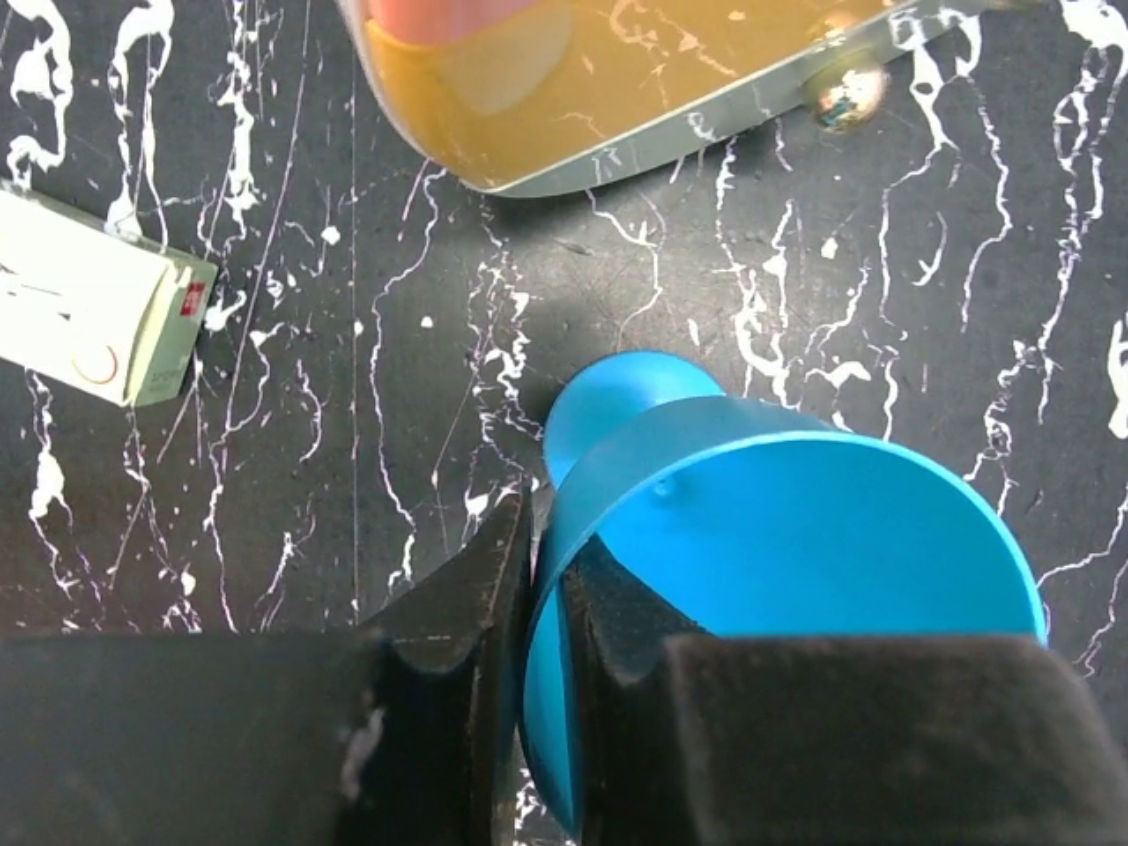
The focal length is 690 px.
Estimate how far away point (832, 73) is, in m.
0.190
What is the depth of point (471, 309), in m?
0.265
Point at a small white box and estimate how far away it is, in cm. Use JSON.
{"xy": [99, 309], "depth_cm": 22.9}
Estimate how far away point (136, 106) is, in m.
0.256
